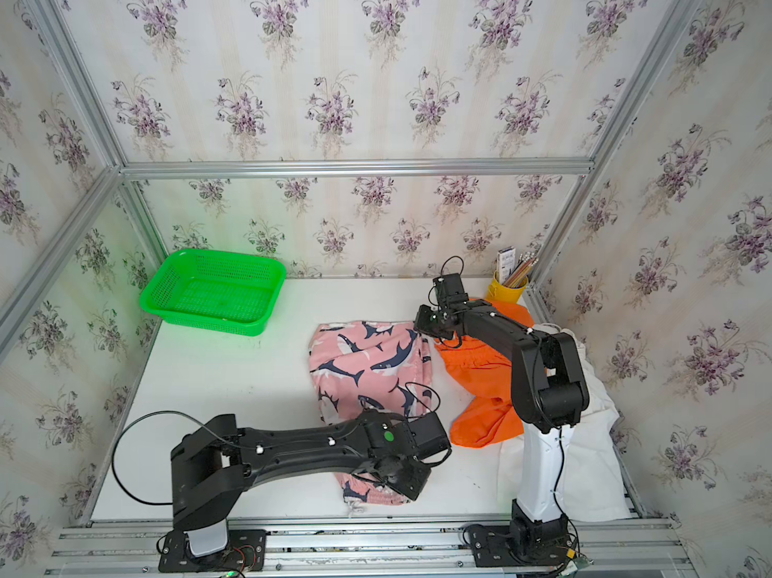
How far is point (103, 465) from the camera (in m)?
0.90
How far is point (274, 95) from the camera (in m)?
0.86
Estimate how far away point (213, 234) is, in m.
1.16
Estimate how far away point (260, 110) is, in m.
0.89
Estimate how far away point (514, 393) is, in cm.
60.1
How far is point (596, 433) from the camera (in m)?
0.85
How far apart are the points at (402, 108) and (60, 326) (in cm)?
89.1
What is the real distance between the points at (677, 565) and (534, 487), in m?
0.41
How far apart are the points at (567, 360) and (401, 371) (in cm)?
46.1
